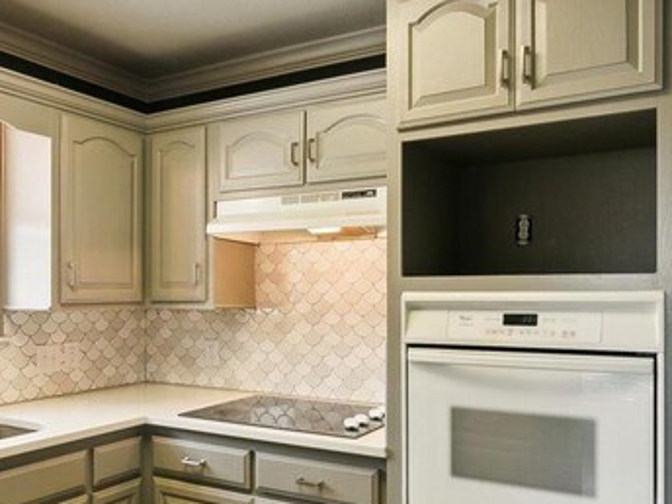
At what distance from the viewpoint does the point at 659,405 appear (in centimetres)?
162

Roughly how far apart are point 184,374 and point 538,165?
1.94 metres

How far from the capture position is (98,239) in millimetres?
2809

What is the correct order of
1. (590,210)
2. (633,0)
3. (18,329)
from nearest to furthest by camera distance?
(633,0), (590,210), (18,329)

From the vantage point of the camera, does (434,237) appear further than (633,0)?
Yes

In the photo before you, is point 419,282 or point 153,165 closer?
point 419,282

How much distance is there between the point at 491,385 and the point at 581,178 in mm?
854

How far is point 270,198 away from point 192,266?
505 millimetres

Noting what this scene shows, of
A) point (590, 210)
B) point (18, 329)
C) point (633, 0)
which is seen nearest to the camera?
point (633, 0)

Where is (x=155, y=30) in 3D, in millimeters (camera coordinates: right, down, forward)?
(-727, -885, 2702)

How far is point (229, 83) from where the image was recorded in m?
3.09

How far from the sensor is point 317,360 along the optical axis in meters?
2.89

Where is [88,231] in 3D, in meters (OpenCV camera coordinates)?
(-1.04, -0.08, 2.77)

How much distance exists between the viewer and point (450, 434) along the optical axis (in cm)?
188

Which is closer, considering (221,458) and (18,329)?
(221,458)

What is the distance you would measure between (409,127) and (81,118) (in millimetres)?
1487

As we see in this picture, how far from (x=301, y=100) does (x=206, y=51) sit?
23.7 inches

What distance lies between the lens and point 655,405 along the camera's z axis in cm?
162

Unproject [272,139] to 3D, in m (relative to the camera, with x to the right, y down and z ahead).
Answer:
(-0.26, -0.45, 2.72)

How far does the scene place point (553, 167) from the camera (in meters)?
2.33

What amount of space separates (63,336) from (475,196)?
6.25 feet

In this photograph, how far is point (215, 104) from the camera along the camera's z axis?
112 inches

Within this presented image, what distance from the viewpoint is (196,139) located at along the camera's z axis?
292cm
